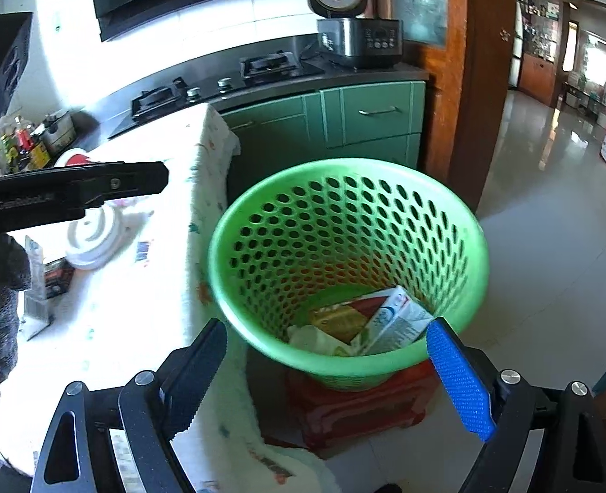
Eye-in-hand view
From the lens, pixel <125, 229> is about 11 in away.
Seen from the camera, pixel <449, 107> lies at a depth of 31 in.
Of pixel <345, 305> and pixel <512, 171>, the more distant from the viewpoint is pixel <512, 171>.
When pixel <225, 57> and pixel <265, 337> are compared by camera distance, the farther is pixel <225, 57>.
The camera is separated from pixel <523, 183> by 57 in.
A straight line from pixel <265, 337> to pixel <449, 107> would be 38 in long.
